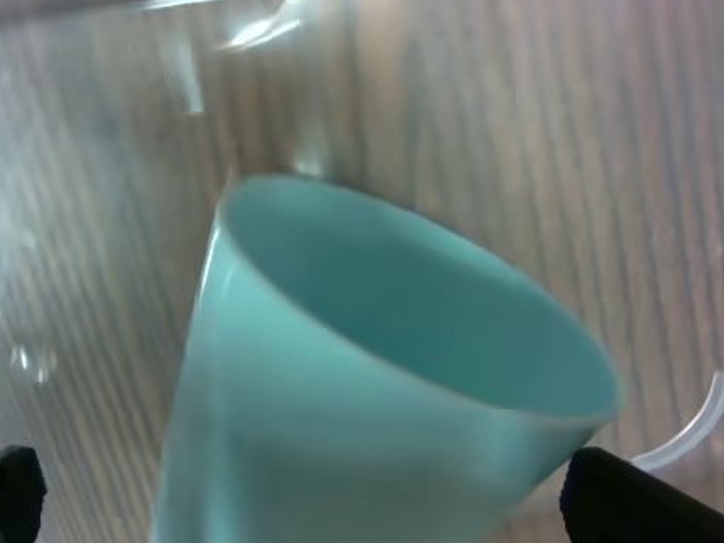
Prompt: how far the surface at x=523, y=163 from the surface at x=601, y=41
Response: 3.4 centimeters

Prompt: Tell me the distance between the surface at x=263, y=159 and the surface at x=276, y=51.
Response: 2.5 centimeters

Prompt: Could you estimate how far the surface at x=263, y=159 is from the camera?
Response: 13.4 centimeters

